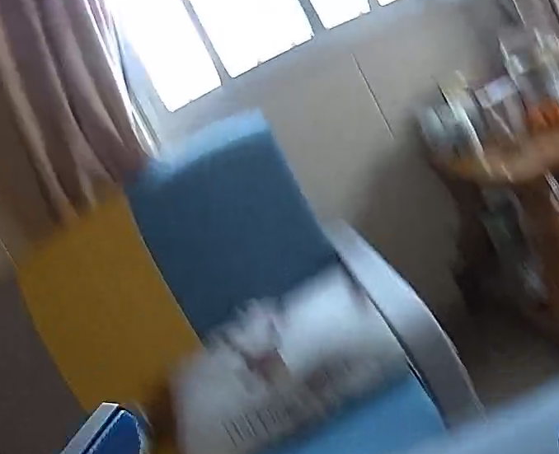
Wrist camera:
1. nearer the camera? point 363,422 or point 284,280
point 363,422
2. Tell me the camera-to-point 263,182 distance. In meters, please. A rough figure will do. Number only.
1.18
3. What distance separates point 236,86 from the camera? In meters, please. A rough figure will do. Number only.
1.42
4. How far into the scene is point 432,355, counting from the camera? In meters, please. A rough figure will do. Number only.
0.71
